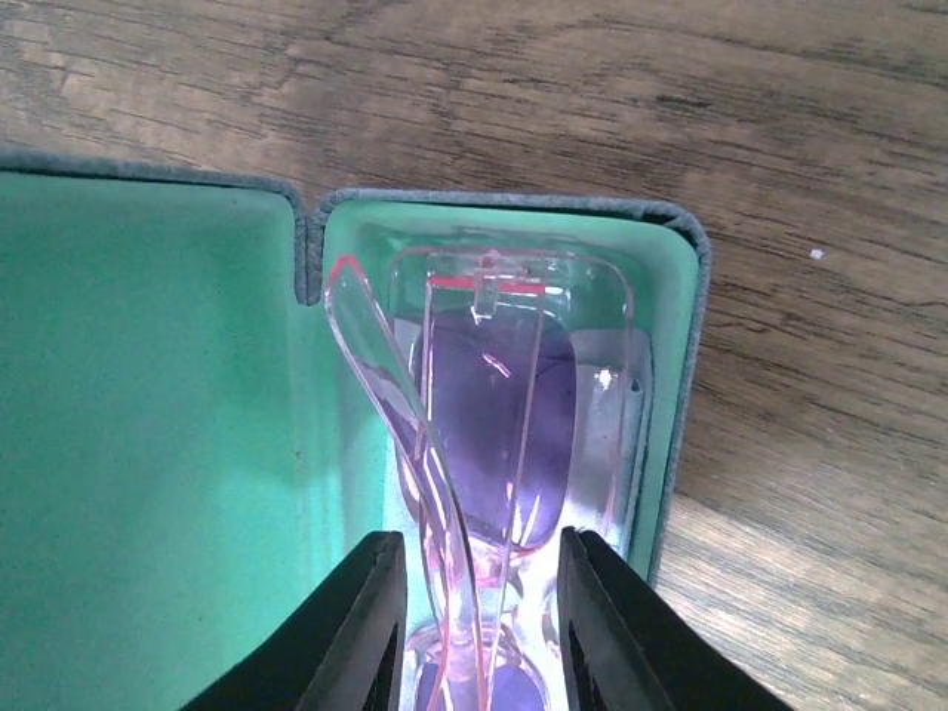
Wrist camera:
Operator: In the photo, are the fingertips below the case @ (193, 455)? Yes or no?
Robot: Yes.
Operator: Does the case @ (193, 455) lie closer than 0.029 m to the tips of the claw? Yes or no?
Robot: No.
